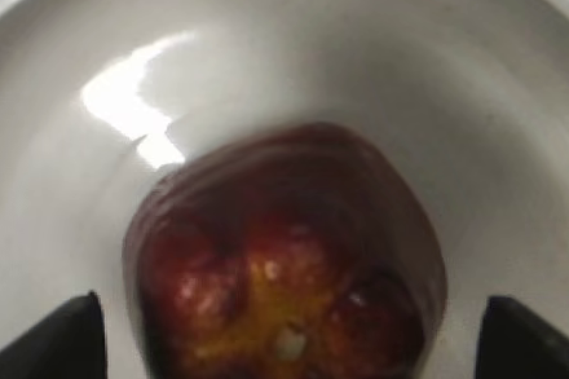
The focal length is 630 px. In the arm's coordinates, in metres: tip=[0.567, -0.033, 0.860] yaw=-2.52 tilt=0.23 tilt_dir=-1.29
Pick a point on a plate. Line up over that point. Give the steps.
Plate: at (536, 105)
Spot straight below the gripper: (271, 262)
Error right in the picture ≈ 0.069 m
Error up in the picture ≈ 0.043 m
Picture right, in the arm's axes = (cos(yaw), sin(yaw)) = (cos(-2.52), sin(-2.52)) = (-0.813, -0.582)
Picture up, in the arm's axes = (-sin(yaw), cos(yaw)) = (0.582, -0.813)
Move = error right · picture right + error up · picture up = 0.069 · (-0.813, -0.582) + 0.043 · (0.582, -0.813) = (-0.031, -0.075) m
Goal = tip + move = (0.567, -0.033) + (-0.031, -0.075) = (0.536, -0.108) m
Distance to move = √((-0.031)² + (-0.075)²) = 0.081 m
Already lined up (within 0.02 m)? 0.081 ≥ 0.02, so no
